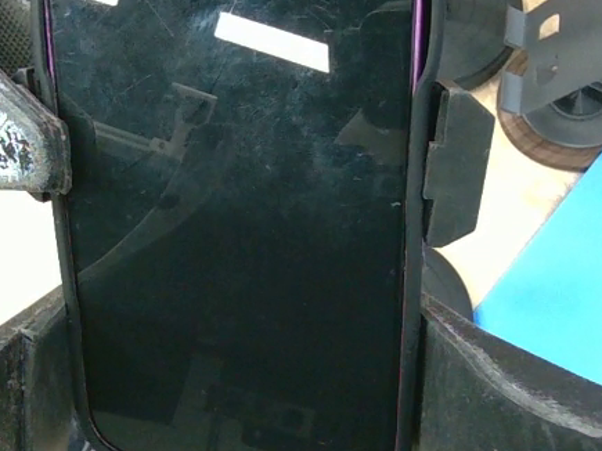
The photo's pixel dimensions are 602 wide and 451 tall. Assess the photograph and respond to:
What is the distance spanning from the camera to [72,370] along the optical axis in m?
0.125

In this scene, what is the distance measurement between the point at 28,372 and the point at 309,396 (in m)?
0.053

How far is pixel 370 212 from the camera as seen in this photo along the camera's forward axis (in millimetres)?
110

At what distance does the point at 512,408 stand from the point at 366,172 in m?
0.046

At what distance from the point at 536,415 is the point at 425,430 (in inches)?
1.85

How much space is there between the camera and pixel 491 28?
15.89 inches

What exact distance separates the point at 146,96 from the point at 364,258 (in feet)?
0.165

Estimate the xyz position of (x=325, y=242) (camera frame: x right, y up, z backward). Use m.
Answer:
(0.004, -0.003, -0.112)

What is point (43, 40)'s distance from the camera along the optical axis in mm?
109

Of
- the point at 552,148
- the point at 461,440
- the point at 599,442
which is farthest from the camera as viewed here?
the point at 552,148

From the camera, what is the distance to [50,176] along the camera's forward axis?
0.109 metres

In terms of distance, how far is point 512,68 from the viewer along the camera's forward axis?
0.405m

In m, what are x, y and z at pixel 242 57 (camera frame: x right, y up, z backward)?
(-0.011, 0.030, -0.106)

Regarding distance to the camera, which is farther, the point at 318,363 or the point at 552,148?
the point at 552,148

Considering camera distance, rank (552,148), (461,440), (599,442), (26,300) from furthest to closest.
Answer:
1. (26,300)
2. (552,148)
3. (461,440)
4. (599,442)

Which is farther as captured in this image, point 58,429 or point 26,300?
point 26,300

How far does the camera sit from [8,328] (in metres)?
0.107

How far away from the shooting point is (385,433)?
0.120 meters

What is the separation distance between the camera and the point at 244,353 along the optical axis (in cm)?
11.9

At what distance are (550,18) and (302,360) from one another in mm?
314

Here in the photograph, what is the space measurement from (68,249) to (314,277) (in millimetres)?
50

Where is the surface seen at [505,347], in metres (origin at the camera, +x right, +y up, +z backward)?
(0.034, -0.021, -0.105)

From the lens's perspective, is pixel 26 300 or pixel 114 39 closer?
pixel 114 39
